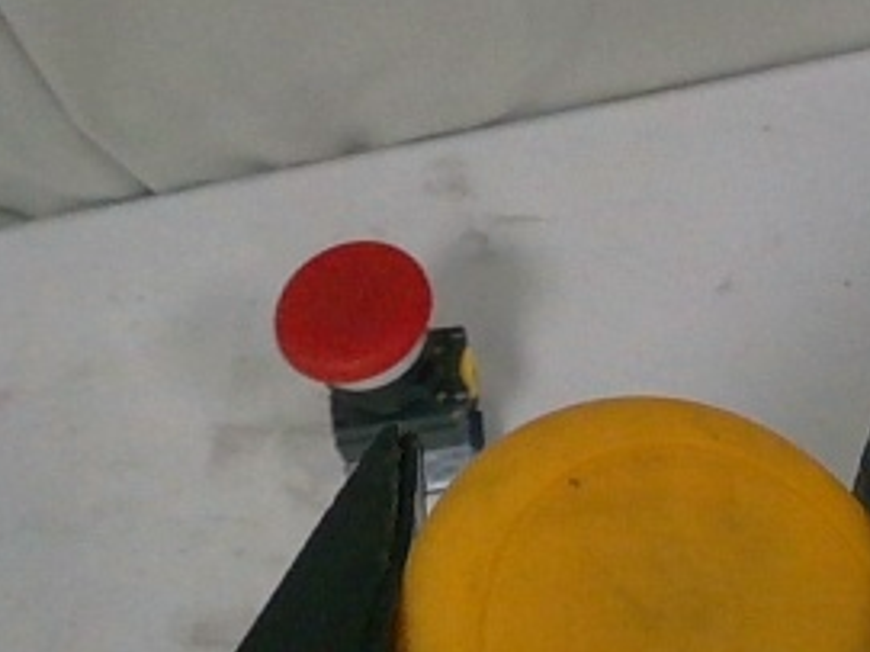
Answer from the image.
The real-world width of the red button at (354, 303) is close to 37 millimeters.
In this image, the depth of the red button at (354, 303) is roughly 298 millimeters.
